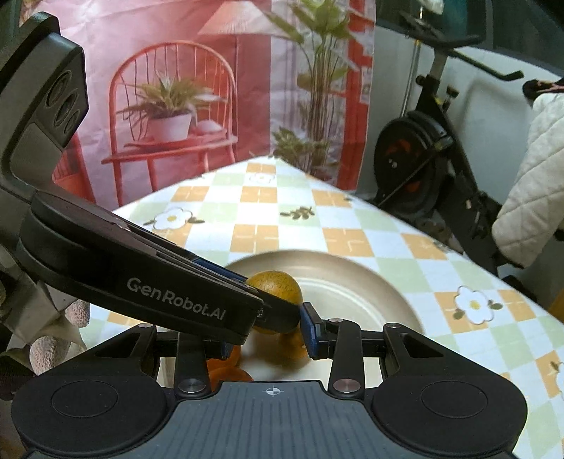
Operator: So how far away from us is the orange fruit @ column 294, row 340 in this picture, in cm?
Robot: 17.0 cm.
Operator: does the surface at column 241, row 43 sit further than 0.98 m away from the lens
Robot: No.
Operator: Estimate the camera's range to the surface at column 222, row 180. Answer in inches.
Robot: 17.2 in.
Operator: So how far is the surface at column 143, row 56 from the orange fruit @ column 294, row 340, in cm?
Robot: 83.9 cm.
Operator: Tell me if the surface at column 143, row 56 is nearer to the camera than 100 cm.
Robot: Yes.
